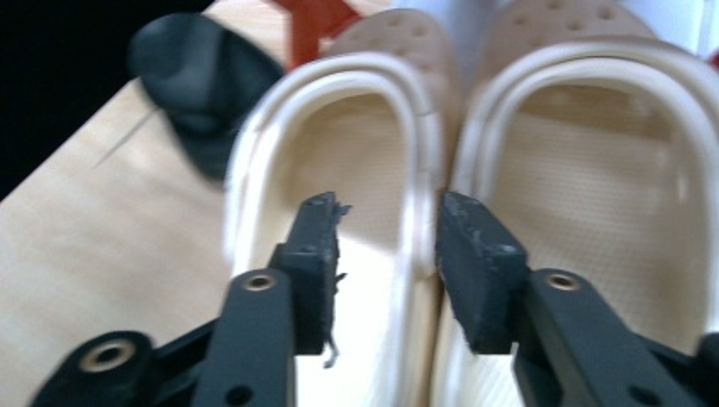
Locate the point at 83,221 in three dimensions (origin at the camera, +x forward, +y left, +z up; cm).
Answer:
(30.1, 22.6, -1.4)

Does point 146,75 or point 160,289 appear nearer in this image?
point 160,289

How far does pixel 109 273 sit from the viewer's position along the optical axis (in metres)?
0.264

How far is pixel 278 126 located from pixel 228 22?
363 mm

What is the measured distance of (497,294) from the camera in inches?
2.83

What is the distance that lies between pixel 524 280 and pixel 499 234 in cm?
1.0

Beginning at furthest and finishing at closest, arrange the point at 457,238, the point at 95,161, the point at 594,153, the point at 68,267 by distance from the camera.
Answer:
the point at 95,161 → the point at 68,267 → the point at 594,153 → the point at 457,238

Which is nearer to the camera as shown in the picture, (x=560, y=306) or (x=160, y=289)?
(x=560, y=306)

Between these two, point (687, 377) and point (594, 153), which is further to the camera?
point (594, 153)

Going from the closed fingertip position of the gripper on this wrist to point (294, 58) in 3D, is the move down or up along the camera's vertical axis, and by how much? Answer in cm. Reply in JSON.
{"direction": "up", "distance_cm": 10.3}

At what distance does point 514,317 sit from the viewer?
7.2 cm

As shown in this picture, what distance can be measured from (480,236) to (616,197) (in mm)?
66

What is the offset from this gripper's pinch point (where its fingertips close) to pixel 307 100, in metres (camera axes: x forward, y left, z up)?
(0.015, 0.026, 0.044)

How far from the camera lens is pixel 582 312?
0.061 m

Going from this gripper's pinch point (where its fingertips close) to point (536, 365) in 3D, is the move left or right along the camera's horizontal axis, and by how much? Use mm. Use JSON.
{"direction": "right", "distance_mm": 24}

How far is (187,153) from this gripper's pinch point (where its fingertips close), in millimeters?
235

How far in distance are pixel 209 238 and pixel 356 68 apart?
0.186m

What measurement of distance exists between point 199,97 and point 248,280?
25.0cm

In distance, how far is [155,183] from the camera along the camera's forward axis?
305 millimetres

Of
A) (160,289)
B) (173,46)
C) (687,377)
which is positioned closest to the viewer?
(687,377)

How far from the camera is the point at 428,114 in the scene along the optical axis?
0.108 meters

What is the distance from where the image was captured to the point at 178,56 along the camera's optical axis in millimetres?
291

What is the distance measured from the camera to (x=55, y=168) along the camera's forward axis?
35.1cm

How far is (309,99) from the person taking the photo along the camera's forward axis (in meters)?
0.127

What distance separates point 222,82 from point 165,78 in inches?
1.65

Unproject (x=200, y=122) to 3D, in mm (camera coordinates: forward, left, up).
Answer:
(294, 126, 65)

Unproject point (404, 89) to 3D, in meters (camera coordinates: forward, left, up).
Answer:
(0.114, -0.014, 0.036)
